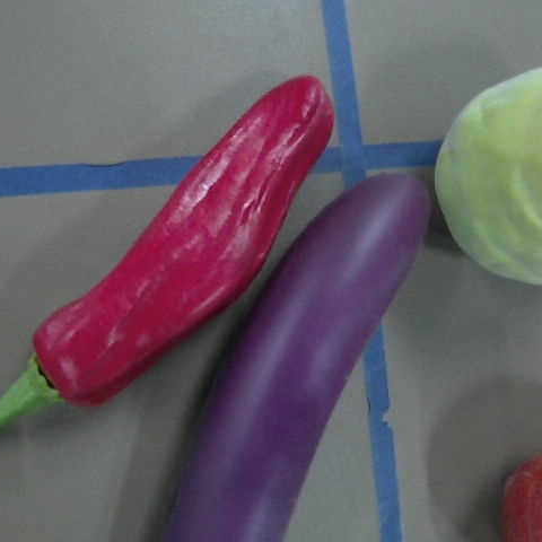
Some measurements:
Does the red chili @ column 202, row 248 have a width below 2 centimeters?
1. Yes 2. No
2

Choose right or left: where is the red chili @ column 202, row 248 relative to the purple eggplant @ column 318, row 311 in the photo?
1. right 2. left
2

